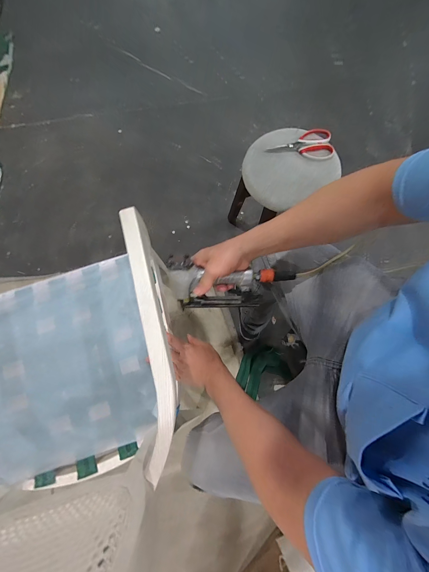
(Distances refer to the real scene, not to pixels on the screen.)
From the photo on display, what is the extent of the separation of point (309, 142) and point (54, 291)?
2.633ft

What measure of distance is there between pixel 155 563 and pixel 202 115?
1.914m

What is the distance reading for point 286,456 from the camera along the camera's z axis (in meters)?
0.316

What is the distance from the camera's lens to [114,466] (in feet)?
1.668

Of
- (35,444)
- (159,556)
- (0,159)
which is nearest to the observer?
(35,444)

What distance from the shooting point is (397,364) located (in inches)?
9.74

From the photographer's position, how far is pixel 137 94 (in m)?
1.375

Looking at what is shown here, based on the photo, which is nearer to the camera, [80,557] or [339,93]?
[80,557]

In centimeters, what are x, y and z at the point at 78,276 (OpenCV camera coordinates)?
(-35.3, -2.5, 60.8)

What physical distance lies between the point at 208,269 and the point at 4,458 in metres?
0.614

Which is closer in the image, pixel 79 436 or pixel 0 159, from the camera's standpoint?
pixel 79 436

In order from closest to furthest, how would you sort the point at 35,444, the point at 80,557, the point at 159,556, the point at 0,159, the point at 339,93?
1. the point at 80,557
2. the point at 35,444
3. the point at 159,556
4. the point at 339,93
5. the point at 0,159

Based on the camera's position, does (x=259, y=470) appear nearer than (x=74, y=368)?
Yes

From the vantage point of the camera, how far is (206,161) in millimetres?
1172

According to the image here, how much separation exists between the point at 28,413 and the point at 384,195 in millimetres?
818

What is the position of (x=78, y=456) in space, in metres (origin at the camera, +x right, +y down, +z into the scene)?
(-0.297, 0.372, 0.512)

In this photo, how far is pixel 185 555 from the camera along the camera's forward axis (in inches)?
31.52

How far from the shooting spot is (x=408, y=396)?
0.206m

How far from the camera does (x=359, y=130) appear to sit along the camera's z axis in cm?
129.6

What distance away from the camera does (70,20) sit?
4.331 feet

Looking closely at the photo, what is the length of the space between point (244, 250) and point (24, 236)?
1189 mm

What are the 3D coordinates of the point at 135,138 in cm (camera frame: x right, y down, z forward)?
(-42.2, -78.4, 124.7)

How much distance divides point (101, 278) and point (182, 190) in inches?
27.14
